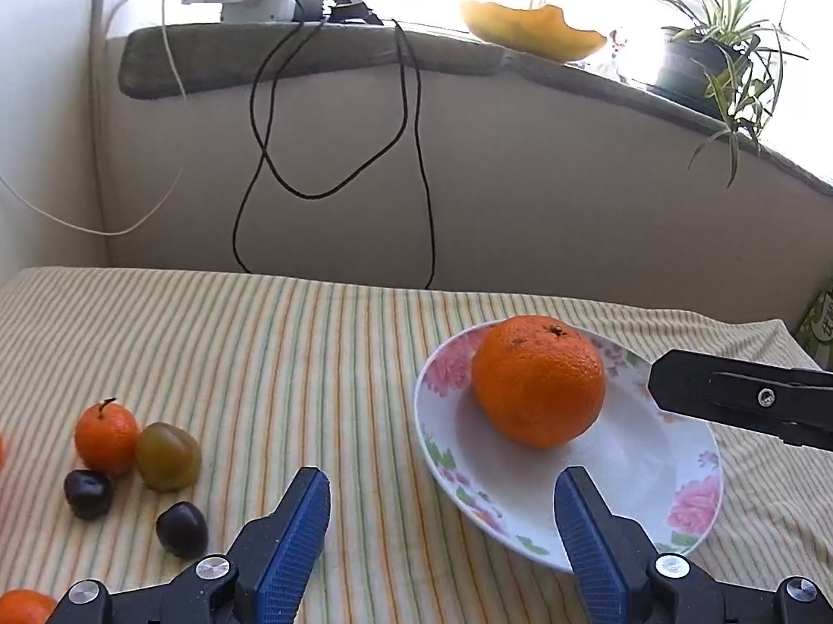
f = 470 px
how wide would u say the small orange fruit seen at 537,376 is
Use millimeters.
Answer: 72
When you look at this photo, can you tell me which of the two, the small orange fruit seen at 537,376 or the potted plant, is positioned farther away from the camera that took it?
Answer: potted plant
depth of the floral white plate
Use millimeters.
Answer: 245
Distance of the potted plant seen at 723,61 relative to the floral white plate seen at 655,465, in millimeters?
Answer: 486
